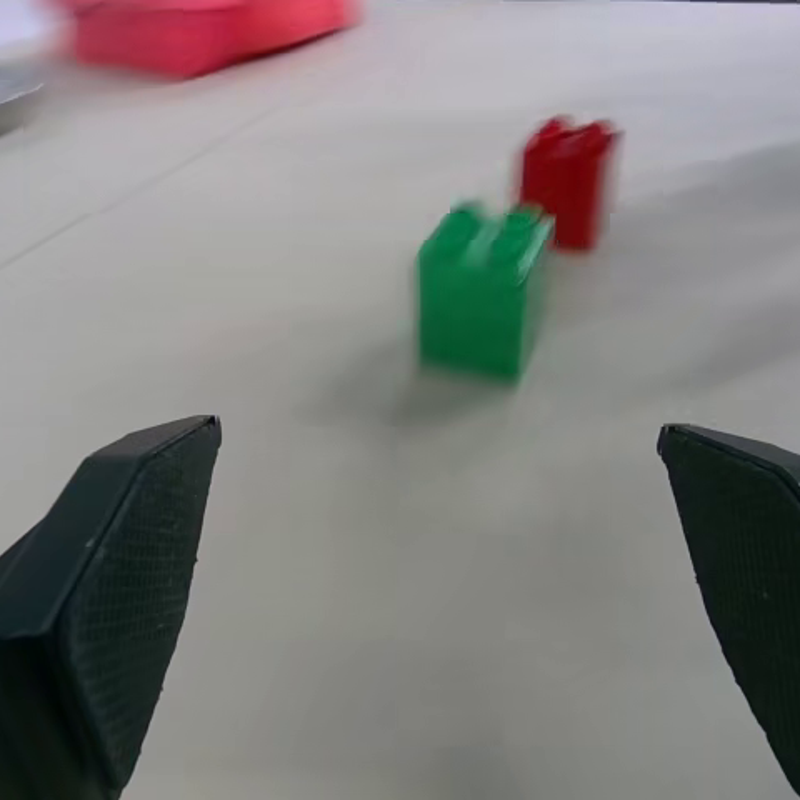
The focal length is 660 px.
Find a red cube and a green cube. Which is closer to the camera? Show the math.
Red cube: at (567, 177), depth ≈ 25.9 cm
Green cube: at (480, 295), depth ≈ 19.5 cm
Comparison: 19.5 < 25.9
Answer: green cube
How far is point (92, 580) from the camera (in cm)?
6.1
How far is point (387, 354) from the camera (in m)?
0.225
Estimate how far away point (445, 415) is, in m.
0.197
